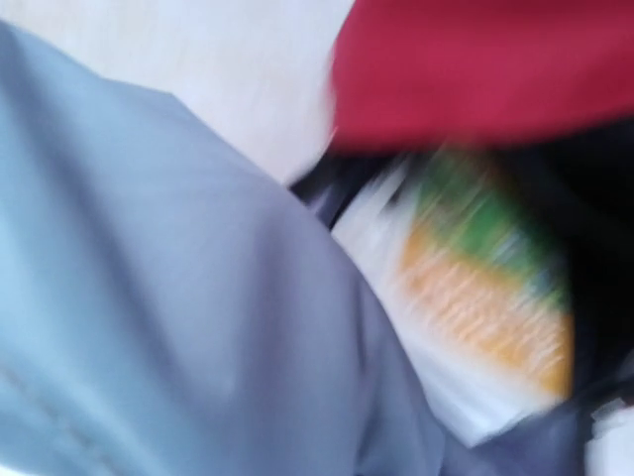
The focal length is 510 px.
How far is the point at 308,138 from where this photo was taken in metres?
0.406

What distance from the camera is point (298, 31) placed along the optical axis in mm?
470

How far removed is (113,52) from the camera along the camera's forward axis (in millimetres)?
375

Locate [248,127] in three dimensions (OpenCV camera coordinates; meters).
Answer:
(-0.050, -0.087, 0.389)

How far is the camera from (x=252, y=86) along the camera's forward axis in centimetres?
41.1

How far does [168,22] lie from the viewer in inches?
16.19

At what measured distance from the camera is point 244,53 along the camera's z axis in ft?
1.399

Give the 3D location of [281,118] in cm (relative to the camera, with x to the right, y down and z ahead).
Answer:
(-2.5, -9.8, 40.6)

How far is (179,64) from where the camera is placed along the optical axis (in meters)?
0.393

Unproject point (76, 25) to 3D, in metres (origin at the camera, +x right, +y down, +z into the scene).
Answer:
(-0.193, -0.174, 0.373)

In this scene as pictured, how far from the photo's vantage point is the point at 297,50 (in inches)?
17.92

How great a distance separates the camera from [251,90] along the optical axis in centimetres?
40.8
